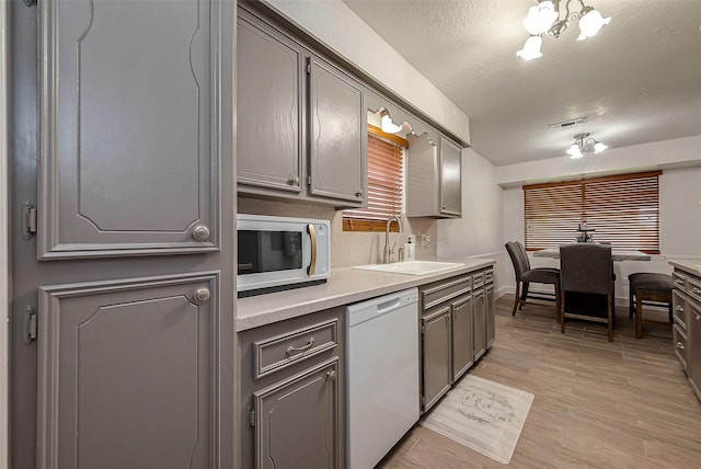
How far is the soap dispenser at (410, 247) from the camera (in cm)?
275.6
